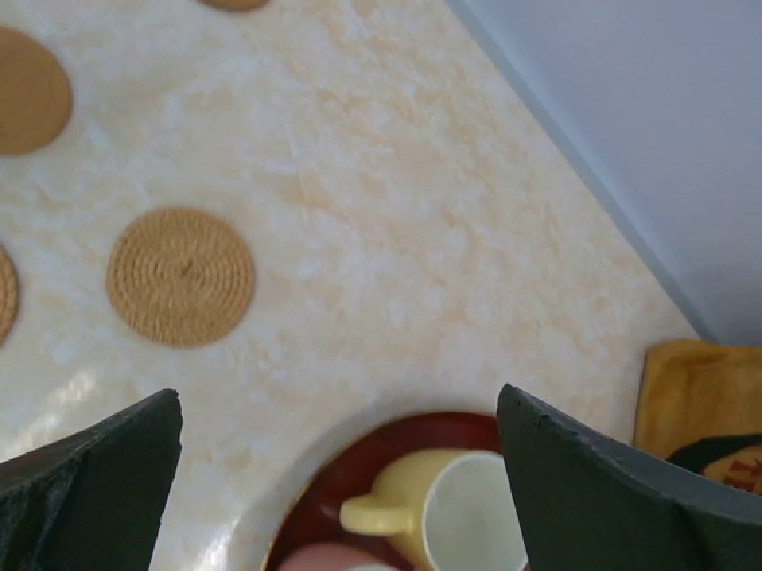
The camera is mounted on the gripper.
Which side of the pale yellow cup near (442, 505) are the jaws on in the picture, left or right?

left

What displacement of the pale yellow cup near (442, 505), in camera-frame left/right, up/down and forward/back, would make it coincide with the red round tray near (346, 477)? (Unit: centimetres)

6.6 cm to the left; 1.2 cm up; 2.7 cm forward

